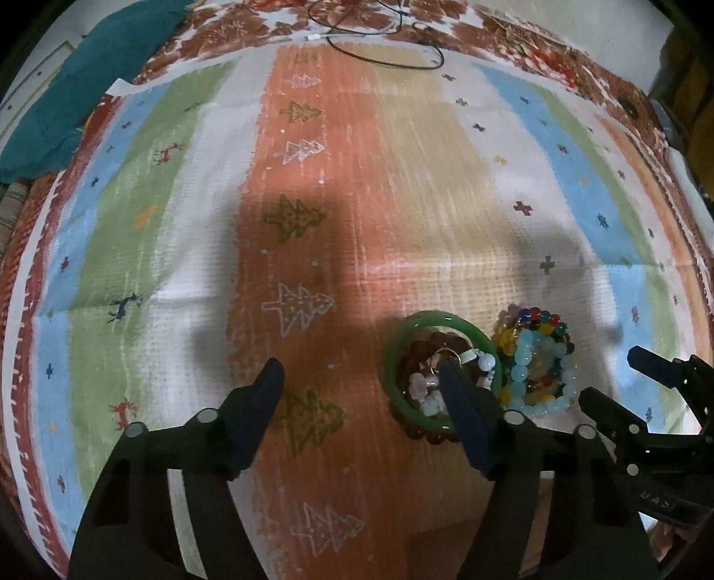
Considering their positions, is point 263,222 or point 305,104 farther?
point 305,104

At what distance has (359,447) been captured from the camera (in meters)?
0.138

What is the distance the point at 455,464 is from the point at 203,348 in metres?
0.172

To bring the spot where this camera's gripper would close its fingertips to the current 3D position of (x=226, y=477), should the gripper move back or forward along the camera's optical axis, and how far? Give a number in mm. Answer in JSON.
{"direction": "back", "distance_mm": 78}

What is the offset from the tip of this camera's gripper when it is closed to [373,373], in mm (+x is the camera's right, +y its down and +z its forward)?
(7, 11, 25)

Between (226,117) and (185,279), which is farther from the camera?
(226,117)

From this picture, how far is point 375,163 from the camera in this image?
0.207 metres

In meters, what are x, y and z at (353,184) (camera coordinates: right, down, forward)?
(-0.006, -0.084, 0.198)

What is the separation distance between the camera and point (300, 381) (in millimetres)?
148

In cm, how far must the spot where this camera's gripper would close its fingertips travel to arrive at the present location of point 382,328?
3.9

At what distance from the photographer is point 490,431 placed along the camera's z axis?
0.069 m

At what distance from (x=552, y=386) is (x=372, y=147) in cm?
24.2

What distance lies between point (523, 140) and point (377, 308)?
0.903 ft

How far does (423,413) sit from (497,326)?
0.083m

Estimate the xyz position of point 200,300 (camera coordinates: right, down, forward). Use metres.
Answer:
(-0.104, 0.004, 0.155)

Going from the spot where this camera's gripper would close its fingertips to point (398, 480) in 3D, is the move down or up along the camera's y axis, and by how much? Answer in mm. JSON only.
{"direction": "down", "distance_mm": 74}

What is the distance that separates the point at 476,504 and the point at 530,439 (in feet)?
0.393

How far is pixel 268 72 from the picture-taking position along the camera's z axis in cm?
25.1

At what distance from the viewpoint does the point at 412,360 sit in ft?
0.513

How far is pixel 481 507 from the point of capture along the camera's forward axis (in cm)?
12.9

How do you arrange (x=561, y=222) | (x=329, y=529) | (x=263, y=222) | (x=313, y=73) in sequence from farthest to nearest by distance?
(x=313, y=73) → (x=561, y=222) → (x=263, y=222) → (x=329, y=529)

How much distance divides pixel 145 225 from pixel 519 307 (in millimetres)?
304

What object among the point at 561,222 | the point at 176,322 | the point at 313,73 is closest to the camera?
the point at 176,322

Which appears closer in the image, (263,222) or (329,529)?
(329,529)

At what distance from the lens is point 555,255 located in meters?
0.191

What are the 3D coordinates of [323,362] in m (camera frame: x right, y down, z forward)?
(-0.022, 0.039, 0.153)

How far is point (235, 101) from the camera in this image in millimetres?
227
